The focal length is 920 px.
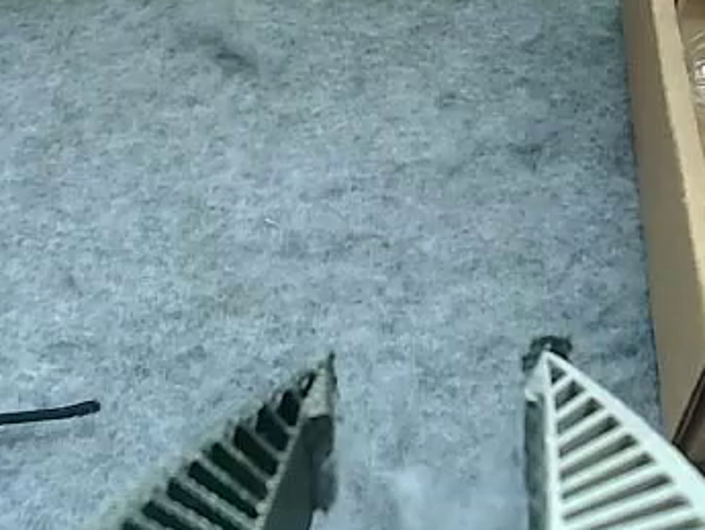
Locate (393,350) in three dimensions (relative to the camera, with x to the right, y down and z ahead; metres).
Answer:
(0.009, 0.019, 0.207)

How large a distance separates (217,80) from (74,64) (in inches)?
1.77

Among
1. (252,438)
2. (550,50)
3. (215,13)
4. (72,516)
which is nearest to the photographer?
(252,438)

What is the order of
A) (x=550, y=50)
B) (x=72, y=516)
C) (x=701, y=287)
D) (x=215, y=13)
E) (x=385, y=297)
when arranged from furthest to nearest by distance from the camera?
(x=215, y=13) > (x=550, y=50) > (x=385, y=297) > (x=72, y=516) > (x=701, y=287)

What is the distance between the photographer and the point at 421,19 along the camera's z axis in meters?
0.276

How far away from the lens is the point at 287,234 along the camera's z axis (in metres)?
0.230

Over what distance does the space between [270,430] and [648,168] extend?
0.131 meters

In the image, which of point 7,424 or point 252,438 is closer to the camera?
point 252,438

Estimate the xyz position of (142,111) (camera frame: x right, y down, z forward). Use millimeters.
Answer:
(-59, -43, 260)

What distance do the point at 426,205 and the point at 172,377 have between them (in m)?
0.075

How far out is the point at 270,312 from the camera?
21.6 centimetres

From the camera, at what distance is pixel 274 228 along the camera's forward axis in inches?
9.09

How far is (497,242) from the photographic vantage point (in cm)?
22.3

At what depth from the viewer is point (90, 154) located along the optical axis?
0.824 feet

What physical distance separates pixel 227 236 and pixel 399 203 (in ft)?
0.144

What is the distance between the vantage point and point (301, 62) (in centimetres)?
26.7

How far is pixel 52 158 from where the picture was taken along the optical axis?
0.251 meters

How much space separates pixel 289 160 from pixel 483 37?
0.235 ft

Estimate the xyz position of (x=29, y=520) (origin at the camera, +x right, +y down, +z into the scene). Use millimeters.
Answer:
(-66, 52, 189)

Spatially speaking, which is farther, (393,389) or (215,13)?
(215,13)

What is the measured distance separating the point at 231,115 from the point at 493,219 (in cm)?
8.0

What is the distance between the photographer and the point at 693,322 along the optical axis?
0.167 meters

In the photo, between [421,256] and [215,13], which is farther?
[215,13]
